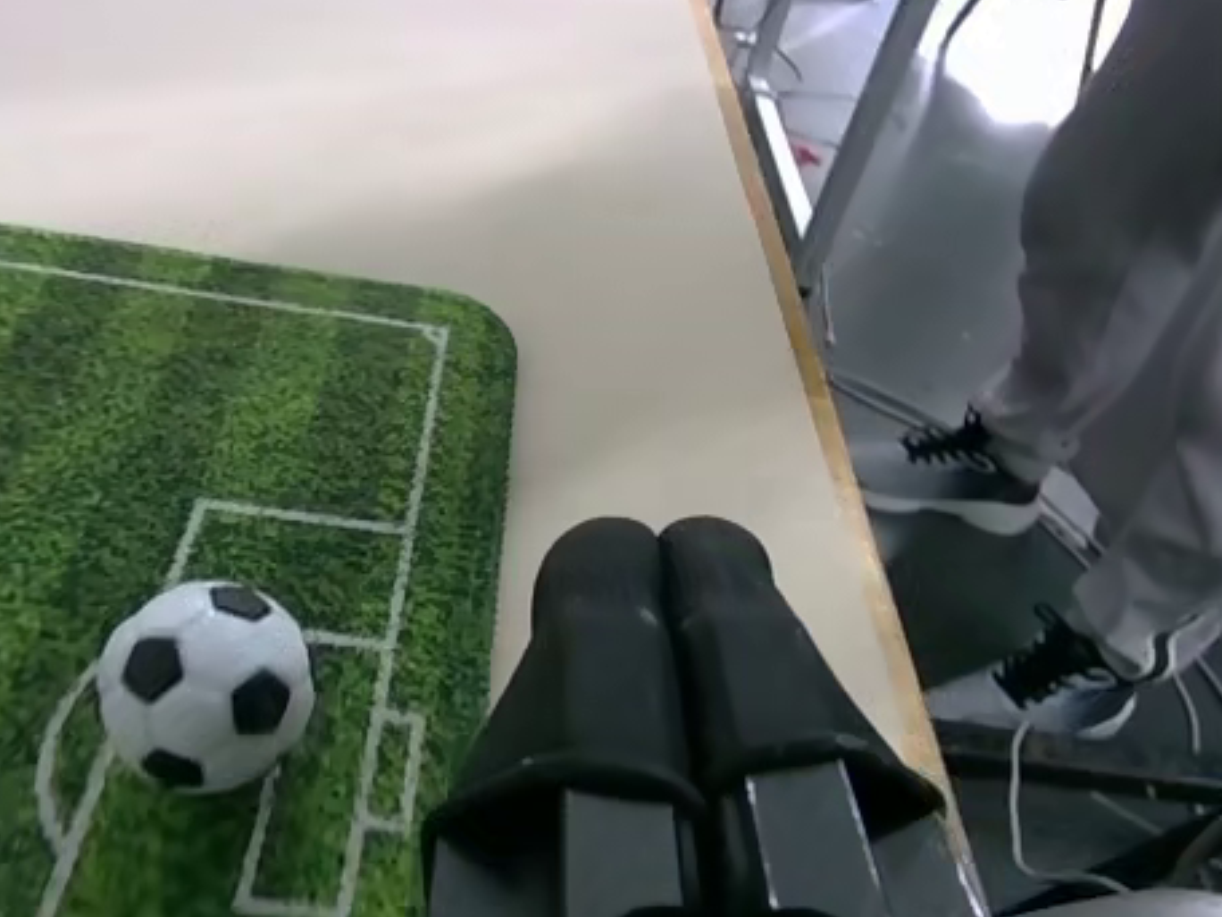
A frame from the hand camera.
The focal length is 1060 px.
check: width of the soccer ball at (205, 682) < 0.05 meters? Yes.
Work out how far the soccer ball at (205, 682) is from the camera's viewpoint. Maybe 122 millimeters.
